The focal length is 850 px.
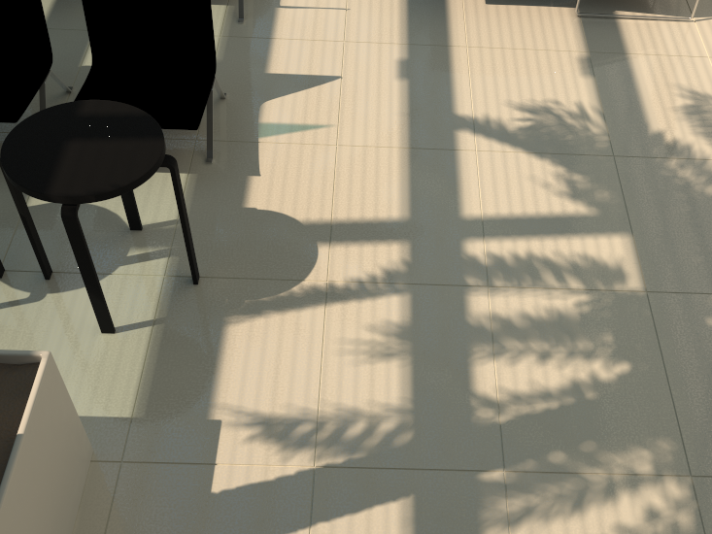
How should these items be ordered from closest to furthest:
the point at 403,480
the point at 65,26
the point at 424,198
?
the point at 403,480, the point at 424,198, the point at 65,26

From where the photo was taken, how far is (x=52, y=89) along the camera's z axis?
558 cm

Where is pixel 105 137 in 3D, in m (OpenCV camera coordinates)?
(-1.08, -0.54, 3.91)

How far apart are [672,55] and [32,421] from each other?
4873 millimetres

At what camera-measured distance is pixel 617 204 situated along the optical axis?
4864 millimetres

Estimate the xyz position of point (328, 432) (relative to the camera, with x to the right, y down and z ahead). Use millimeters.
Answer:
(-123, 725, 3694)

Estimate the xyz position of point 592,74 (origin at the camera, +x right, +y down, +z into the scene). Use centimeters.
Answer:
(155, -124, 582)

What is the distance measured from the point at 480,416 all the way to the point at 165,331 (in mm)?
1558

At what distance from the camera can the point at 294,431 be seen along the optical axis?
370cm

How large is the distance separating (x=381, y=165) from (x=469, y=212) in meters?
0.62

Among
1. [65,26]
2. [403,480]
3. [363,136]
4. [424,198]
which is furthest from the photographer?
[65,26]

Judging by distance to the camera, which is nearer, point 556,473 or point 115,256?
point 556,473

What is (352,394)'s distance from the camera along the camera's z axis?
385 cm

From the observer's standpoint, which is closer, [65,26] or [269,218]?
[269,218]

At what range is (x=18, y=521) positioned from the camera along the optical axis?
2.82 meters

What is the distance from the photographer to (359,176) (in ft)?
16.4

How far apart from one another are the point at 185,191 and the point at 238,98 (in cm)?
93

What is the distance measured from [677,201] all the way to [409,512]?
2.59 metres

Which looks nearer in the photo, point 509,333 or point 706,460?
point 706,460

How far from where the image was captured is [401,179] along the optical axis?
5.00 m

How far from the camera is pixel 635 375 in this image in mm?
3947

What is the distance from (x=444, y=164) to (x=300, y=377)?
1.78 m

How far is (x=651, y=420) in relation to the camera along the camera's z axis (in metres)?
3.75
